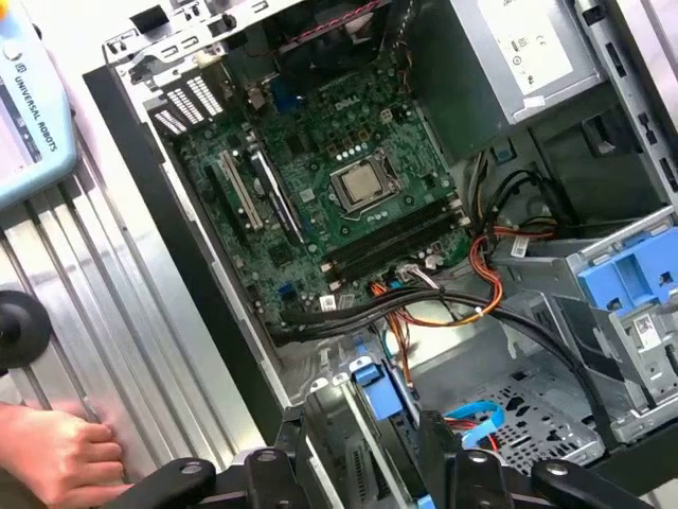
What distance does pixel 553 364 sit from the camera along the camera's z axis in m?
0.420

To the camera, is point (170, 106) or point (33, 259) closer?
point (170, 106)

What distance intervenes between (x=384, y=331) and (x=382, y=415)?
10.5 centimetres

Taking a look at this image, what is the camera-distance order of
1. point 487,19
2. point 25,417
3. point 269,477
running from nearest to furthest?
point 269,477 < point 487,19 < point 25,417

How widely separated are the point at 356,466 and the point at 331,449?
0.182ft

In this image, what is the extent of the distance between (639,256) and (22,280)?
58.6 centimetres

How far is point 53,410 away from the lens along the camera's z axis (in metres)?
0.449

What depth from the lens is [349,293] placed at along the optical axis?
438mm

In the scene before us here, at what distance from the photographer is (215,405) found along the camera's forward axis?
462 millimetres

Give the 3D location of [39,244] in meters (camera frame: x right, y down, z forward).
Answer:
(-0.327, -0.017, 0.452)

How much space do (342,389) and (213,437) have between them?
233 millimetres

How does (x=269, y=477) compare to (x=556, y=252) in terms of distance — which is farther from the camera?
(x=556, y=252)

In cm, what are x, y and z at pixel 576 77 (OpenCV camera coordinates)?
(17.7, -13.6, 30.9)

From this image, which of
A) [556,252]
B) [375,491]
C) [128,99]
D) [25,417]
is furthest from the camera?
[25,417]

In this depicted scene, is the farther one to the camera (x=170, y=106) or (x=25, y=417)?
(x=25, y=417)

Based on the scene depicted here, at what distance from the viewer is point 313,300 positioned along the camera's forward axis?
0.442 m

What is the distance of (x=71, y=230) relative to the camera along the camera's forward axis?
0.454 metres

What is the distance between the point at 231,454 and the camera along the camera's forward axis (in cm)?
46.3

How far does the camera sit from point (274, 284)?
17.46 inches

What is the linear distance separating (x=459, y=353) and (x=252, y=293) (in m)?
0.237

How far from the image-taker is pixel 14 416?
1.423 ft

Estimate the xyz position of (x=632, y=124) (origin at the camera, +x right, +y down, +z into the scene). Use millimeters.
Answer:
(215, -99, 304)

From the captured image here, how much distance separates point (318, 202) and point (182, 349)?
0.220m
